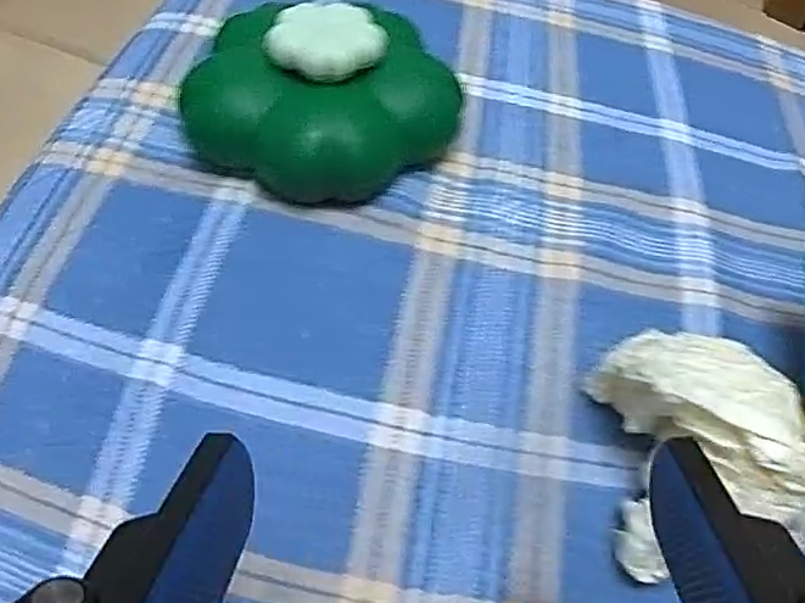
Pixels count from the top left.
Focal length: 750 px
How wide is the small green toy near (317, 99), so I know how far to open the claw? Measure in cm.
Best guess: 9.4cm.
Estimate the distance between the camera and the small green toy near (317, 99). Measure in cm.
Estimated at 22.6cm.
